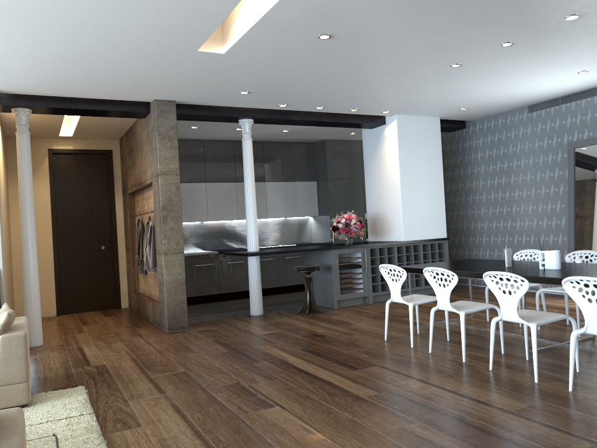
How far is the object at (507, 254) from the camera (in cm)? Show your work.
Edge pixels: (506, 244), (509, 267)
Physical size ≈ 23.6 cm
Size in pixels = sqrt((509 - 506)^2 + (267 - 244)^2) = 23 px
Focal length ≈ 520 px
Depth = focal length * physical size / size in pixels = 520 * 23.6 / 23 = 533.6 cm
